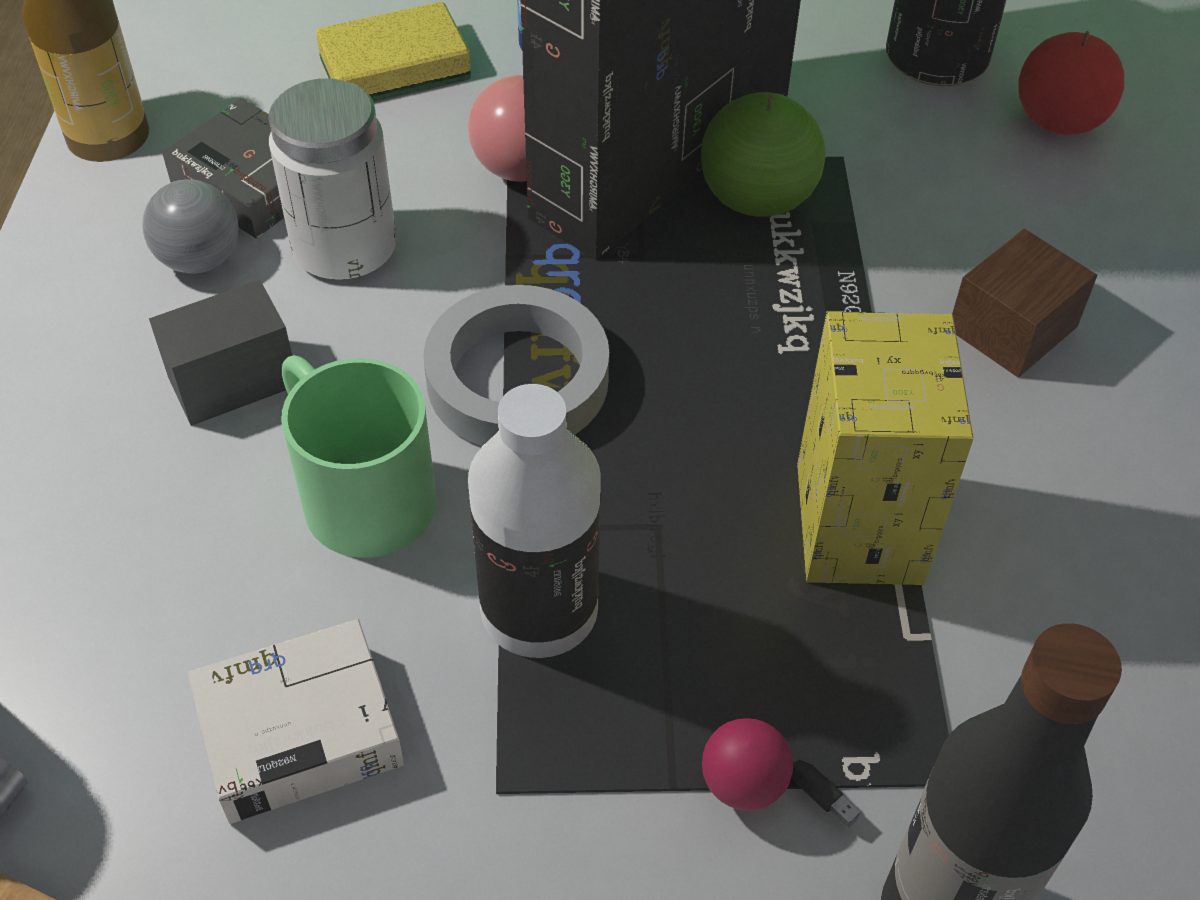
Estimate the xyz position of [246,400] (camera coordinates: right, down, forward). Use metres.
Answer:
(-0.204, -0.029, 0.874)

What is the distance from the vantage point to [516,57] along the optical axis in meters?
1.073

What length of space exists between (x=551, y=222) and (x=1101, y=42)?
0.383 metres

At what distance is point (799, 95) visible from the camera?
1052 mm

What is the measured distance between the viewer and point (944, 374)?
726 mm

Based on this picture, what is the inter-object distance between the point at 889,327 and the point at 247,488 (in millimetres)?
361

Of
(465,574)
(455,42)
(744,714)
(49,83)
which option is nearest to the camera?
(744,714)

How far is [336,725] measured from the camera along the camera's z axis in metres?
0.721

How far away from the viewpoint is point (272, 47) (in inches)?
42.39

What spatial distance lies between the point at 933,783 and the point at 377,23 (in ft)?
2.261

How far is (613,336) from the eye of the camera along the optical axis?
90.9cm

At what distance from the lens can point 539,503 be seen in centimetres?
67.9

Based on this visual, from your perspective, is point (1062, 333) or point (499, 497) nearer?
point (499, 497)

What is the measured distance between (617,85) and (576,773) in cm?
38.2

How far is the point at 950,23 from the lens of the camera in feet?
3.326

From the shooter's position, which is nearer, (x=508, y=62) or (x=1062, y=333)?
(x=1062, y=333)

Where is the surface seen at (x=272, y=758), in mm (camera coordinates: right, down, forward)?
(-153, 145, 710)

